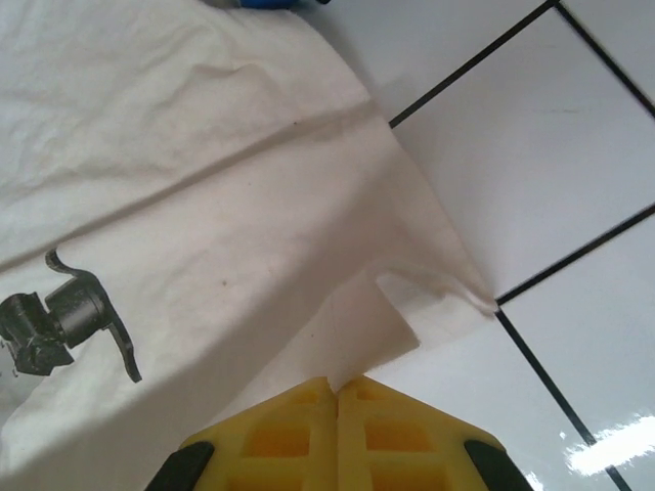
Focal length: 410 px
- how far is it the spot at (411,159) to the spot at (653,336)
In meters, please. A rough figure will do.
- 0.13 m.
- The spot at (60,17) is how far from the spot at (190,57)? In meters, please. A rough figure will do.
- 0.11 m.
- depth of the spot at (190,57)
In meters, please. A rough figure will do.
- 0.24 m.
- Let me know the depth of the spot at (411,159). In meters, please. A rough figure will do.
- 0.20 m.
